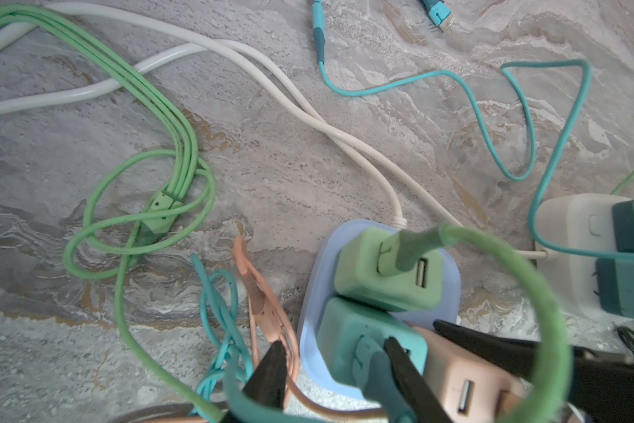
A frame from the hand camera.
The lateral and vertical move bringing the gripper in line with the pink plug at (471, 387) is 2.2 in right and 0.5 in down.
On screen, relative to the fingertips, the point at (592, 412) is lower.
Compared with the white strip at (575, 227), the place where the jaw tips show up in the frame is lower.
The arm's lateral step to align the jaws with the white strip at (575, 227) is 7.8 in right.
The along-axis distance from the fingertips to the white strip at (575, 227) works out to 4.1 in.
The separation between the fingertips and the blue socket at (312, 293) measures 1.8 in.
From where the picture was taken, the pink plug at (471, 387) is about 3.8 in away.
